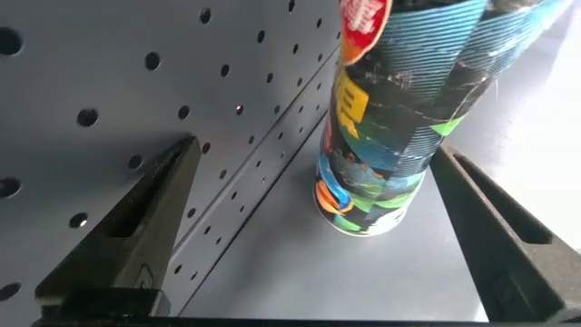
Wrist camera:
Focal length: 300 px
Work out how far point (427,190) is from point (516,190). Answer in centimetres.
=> 6
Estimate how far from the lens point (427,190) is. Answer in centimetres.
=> 22
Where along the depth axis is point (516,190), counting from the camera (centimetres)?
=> 21
